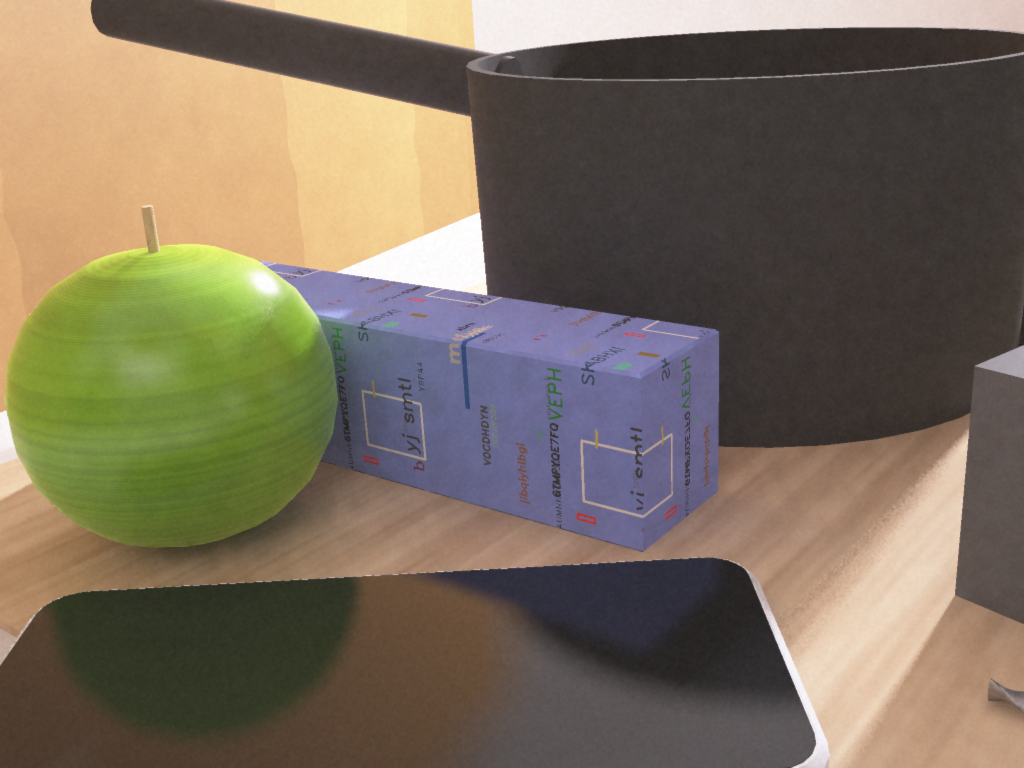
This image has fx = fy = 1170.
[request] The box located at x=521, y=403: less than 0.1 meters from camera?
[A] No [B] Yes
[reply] [A] No
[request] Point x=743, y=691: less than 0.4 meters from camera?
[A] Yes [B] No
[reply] [A] Yes
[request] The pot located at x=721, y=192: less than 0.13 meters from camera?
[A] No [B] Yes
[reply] [A] No
